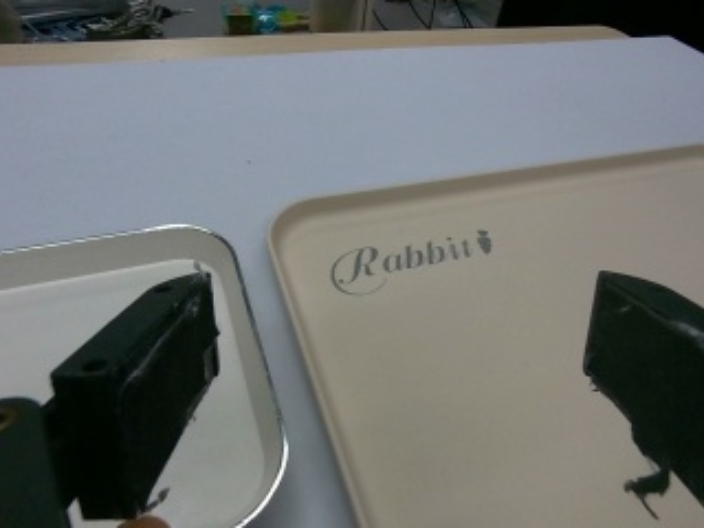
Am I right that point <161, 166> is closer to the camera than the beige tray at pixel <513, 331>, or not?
No

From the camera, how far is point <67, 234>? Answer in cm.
25.8

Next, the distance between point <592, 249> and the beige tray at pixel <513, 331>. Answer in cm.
9.6

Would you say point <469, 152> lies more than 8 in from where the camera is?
Yes

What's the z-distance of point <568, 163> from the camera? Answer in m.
0.342

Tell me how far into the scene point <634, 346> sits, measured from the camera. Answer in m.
0.082

